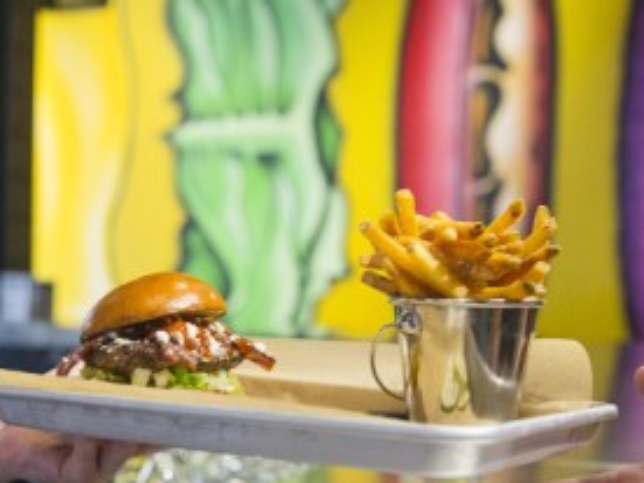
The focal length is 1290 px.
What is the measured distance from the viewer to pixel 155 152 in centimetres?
622

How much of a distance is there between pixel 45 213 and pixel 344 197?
1531 mm

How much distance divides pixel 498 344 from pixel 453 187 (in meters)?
4.72

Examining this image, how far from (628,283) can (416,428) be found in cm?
473

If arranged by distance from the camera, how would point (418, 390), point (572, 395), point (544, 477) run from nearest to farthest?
1. point (418, 390)
2. point (572, 395)
3. point (544, 477)

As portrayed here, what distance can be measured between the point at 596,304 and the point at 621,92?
2.88 feet

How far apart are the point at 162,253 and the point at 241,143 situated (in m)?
0.65

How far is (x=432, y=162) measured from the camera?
584 centimetres

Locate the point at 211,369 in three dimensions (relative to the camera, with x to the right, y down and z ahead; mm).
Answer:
(-118, 138, 1378)

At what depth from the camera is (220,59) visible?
6.14 m

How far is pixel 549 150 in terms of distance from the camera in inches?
224

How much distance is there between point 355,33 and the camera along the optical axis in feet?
19.6

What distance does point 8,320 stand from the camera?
16.3 feet

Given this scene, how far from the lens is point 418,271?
1179 millimetres

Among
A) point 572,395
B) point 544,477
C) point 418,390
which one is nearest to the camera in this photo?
point 418,390

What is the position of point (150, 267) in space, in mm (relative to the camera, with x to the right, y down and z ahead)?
(-840, 123, 6294)

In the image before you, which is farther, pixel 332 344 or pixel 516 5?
pixel 516 5

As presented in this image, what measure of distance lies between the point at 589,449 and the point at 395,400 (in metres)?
0.84

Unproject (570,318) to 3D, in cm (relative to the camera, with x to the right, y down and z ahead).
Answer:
(104, 33, 568)

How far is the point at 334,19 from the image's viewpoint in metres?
6.00

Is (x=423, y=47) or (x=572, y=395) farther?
(x=423, y=47)

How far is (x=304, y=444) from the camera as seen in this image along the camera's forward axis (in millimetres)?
1046

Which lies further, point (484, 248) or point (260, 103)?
point (260, 103)
